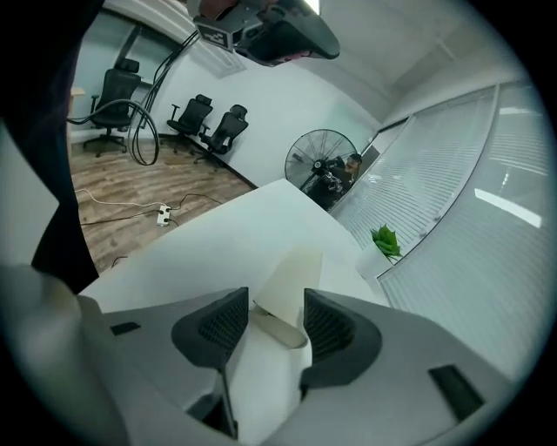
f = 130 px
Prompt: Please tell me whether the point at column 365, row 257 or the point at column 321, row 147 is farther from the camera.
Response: The point at column 321, row 147

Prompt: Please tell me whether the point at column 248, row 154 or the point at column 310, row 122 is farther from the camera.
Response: The point at column 248, row 154

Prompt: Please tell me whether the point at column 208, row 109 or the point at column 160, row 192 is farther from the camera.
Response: The point at column 208, row 109

